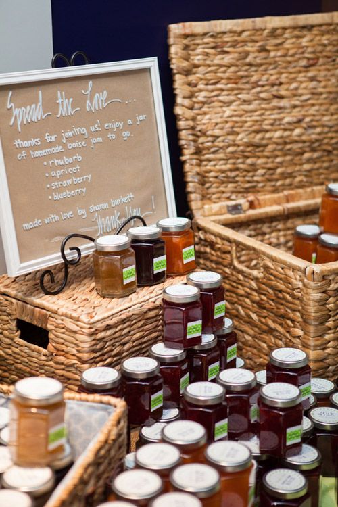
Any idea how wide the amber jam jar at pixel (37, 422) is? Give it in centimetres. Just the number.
5.4
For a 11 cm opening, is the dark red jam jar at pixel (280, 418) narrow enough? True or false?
True.
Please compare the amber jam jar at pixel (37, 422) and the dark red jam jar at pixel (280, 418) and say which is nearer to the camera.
amber jam jar
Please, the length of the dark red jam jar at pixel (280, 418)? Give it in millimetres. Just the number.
87
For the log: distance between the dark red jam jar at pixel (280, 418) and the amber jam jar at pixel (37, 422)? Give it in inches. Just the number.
11.8
